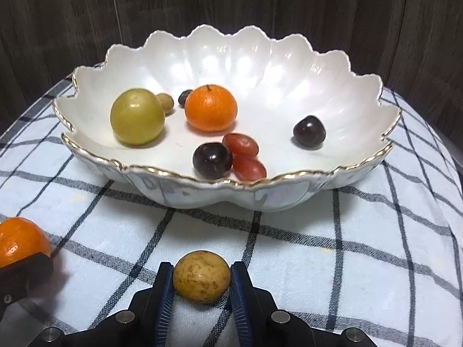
Answer with the object that is smaller in real life, the dark blue round fruit at (x=213, y=160) or the small orange citrus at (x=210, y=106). dark blue round fruit
Fingers open to 6 cm. Is the small speckled yellow-brown fruit at (x=201, y=276) too wide for them? Reply YES or NO. NO
Is the small speckled yellow-brown fruit at (x=201, y=276) positioned on the right or on the left of the white scalloped plate at (x=281, y=82), as seen in the image? left
